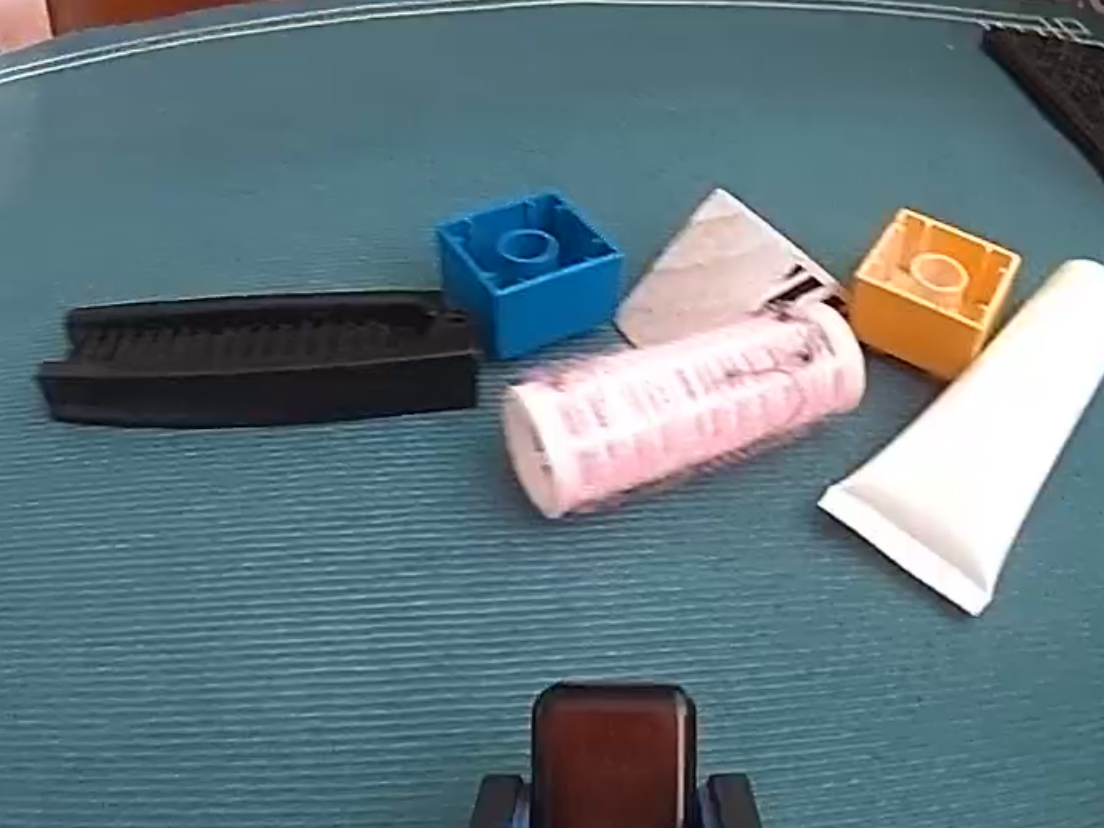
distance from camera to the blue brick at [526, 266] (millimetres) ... 209
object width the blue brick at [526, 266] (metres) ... 0.04
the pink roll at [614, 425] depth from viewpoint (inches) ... 7
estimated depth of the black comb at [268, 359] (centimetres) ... 20
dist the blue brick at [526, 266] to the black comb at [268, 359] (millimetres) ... 59
